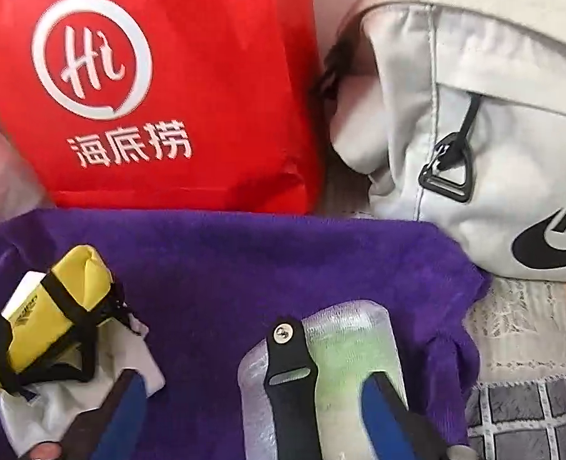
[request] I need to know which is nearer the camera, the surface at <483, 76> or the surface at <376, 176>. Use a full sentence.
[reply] Between the surface at <483, 76> and the surface at <376, 176>, the one closer to the camera is the surface at <483, 76>.
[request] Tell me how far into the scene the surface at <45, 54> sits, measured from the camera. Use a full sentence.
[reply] The scene depth at the surface at <45, 54> is 188 millimeters.
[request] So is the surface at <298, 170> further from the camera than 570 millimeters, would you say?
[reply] no
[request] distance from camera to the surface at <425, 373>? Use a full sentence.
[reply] From the viewpoint of this photo, the surface at <425, 373> is 172 millimeters away.
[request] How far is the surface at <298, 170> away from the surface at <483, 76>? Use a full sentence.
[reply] The Euclidean distance from the surface at <298, 170> to the surface at <483, 76> measures 126 millimeters.
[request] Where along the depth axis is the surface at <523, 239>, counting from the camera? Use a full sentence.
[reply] Seen from the camera, the surface at <523, 239> lies at a depth of 203 millimeters.
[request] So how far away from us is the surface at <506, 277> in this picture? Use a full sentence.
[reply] The scene depth at the surface at <506, 277> is 230 millimeters.
